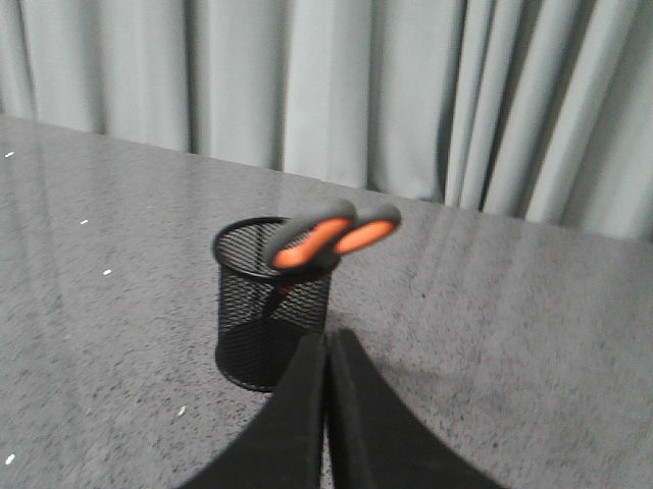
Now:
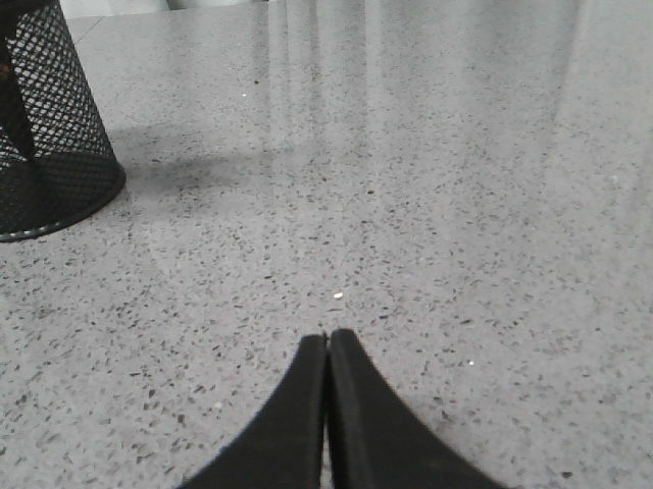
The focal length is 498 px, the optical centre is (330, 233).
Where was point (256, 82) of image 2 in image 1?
[423, 295]
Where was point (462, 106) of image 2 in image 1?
[584, 386]
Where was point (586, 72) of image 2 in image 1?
out of view
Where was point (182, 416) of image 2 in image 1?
out of view
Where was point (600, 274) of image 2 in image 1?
out of view
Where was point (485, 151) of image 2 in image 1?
[592, 441]
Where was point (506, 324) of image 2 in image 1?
out of view
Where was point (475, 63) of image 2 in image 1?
[605, 341]
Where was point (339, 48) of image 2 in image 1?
[493, 280]
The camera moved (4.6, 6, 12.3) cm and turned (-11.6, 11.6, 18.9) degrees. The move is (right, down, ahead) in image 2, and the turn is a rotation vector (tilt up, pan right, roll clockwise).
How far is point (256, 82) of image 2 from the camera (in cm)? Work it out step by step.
Same point in image 1: (423, 295)
Lens distortion: small
Without the rotation = (423, 295) rotated by (11.6, -11.6, -18.9) degrees = (321, 179)
Disparity in y = 179 - 82 = 97 px
Pixels from centre = 179 - 233 = -54 px
Depth = (focal length * move down - pixels from centre * move ahead) / disparity = (498 * 6 - (-54) * 12.3) / 97 = (2988 - (-664.2)) / 97 = 3652.2 / 97 = 37.7 cm
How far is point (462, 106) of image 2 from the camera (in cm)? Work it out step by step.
Same point in image 1: (584, 386)
Lens distortion: small
Without the rotation = (584, 386) rotated by (11.6, -11.6, -18.9) degrees = (480, 210)
Disparity in y = 210 - 106 = 104 px
Pixels from centre = 210 - 233 = -23 px
Depth = (focal length * move down - pixels from centre * move ahead) / disparity = (498 * 6 - (-23) * 12.3) / 104 = (2988 - (-282.9)) / 104 = 3270.9 / 104 = 31.5 cm
